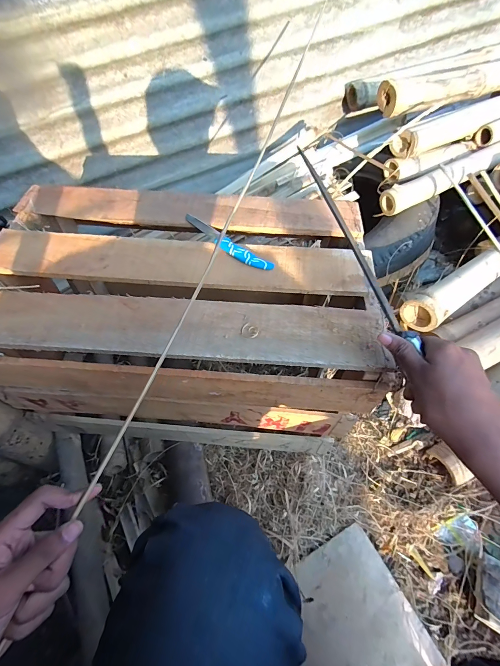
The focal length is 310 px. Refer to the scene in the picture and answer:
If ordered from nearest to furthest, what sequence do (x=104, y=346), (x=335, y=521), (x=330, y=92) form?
1. (x=104, y=346)
2. (x=335, y=521)
3. (x=330, y=92)

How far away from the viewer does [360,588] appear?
0.562 m

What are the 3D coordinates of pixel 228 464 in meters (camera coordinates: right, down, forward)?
(-0.045, 0.276, 0.650)

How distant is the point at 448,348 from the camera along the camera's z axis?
290 millimetres

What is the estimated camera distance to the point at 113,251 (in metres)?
0.469

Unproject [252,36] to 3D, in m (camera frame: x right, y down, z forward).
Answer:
(0.005, -0.749, 0.786)

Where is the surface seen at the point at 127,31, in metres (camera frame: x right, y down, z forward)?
(-0.276, -0.682, 0.703)

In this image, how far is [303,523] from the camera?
602 millimetres

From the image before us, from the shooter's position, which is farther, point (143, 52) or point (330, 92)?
point (330, 92)

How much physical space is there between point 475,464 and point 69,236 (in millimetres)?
579

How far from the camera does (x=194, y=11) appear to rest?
2.341 ft

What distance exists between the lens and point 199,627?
21.4 centimetres

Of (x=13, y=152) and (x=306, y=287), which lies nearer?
(x=306, y=287)

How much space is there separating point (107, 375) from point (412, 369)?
1.154 feet

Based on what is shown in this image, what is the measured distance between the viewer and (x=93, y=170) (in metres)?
0.853

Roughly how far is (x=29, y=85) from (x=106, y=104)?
15.9 centimetres

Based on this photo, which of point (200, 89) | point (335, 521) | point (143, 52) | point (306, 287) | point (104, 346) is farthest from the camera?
point (200, 89)

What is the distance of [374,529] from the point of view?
23.90 inches

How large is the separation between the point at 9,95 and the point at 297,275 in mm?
801

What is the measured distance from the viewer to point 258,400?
1.409 feet

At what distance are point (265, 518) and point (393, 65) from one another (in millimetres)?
1285

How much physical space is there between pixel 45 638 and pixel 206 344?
2.037 feet

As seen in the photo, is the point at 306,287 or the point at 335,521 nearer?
the point at 306,287
